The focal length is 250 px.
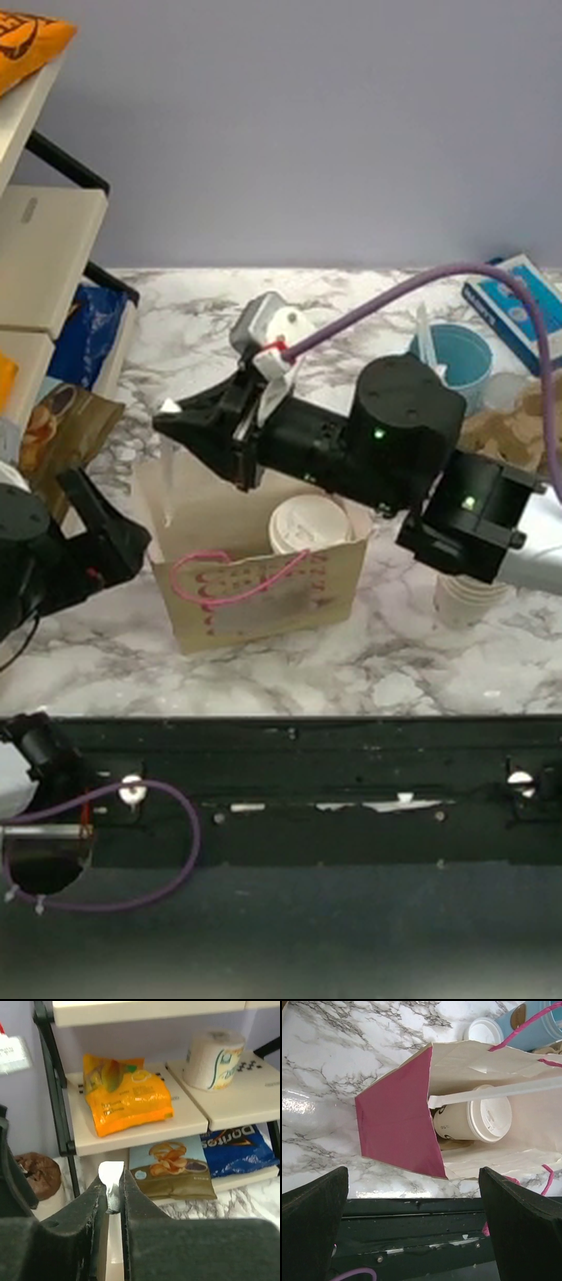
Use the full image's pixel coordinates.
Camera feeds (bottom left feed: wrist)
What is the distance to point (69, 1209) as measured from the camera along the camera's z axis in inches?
3.55

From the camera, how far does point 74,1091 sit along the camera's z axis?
50.5 cm

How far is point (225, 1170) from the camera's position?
601mm

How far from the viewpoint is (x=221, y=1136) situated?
0.664 metres

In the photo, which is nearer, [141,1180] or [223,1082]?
[223,1082]

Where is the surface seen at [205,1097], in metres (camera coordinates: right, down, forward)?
(0.126, -0.084, 0.500)

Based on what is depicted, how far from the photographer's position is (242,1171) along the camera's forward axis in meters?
0.594

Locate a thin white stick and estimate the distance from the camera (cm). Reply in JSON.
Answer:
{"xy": [111, 1174], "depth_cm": 12.6}

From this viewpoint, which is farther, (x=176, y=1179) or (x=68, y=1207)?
(x=176, y=1179)

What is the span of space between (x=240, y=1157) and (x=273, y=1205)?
0.139 m

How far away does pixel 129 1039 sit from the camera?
572mm

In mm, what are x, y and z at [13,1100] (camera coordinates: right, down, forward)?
(-288, -91, 560)

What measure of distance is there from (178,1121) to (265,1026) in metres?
0.412

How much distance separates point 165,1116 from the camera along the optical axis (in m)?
0.420

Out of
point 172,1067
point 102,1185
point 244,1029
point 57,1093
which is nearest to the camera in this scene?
point 102,1185

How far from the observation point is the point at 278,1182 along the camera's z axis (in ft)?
2.148

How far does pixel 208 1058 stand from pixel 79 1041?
0.268 metres

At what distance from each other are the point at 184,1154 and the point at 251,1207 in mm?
196
